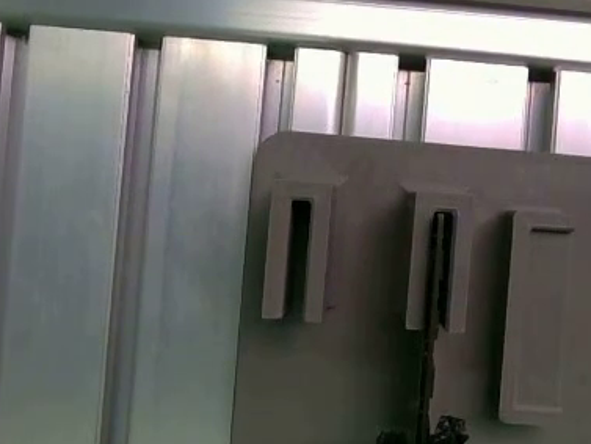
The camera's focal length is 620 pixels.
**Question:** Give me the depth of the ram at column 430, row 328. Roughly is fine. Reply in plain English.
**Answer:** About 6 inches from the camera.

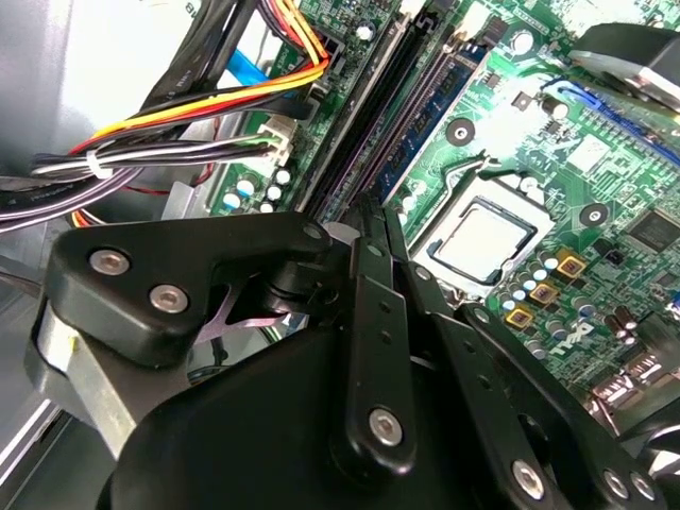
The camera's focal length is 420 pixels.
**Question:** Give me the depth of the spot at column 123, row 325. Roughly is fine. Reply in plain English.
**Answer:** About 3 inches from the camera.

